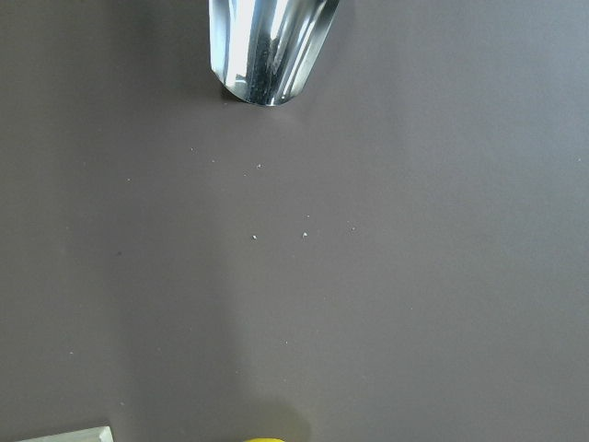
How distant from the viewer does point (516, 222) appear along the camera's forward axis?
0.334 metres

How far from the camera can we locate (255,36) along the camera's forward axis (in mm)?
302

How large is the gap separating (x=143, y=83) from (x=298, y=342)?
234mm

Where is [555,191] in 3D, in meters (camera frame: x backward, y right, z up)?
(-0.333, 0.203, 0.022)

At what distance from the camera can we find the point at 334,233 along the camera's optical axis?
1.094ft

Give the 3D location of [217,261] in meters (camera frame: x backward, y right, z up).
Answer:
(-0.334, -0.061, -0.033)

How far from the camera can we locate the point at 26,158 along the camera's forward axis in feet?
1.076

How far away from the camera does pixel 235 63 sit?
0.306 metres

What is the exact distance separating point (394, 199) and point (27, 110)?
29.1 centimetres

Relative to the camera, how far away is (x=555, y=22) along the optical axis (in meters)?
0.325

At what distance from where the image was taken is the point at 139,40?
323 mm

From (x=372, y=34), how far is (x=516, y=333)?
0.261m

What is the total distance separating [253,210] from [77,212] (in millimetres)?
137

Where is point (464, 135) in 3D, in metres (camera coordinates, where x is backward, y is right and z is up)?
(-0.329, 0.131, 0.065)

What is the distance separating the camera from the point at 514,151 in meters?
0.330

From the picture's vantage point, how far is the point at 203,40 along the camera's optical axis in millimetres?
324

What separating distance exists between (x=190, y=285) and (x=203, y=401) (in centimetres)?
9.4

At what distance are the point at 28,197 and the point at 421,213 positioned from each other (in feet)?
1.004
